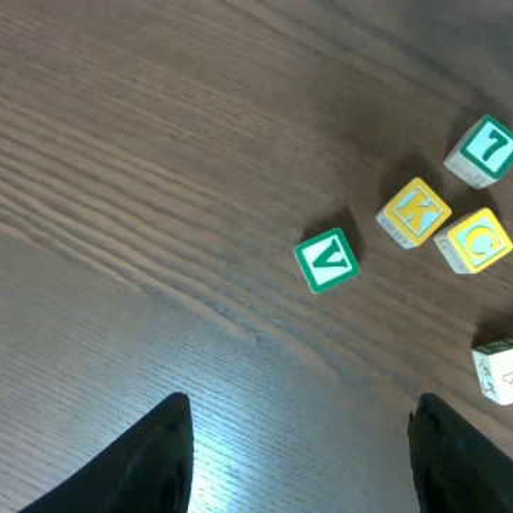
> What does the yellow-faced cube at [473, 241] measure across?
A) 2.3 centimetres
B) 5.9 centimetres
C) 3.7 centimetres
C
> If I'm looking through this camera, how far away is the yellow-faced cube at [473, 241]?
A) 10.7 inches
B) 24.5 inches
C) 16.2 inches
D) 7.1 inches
A
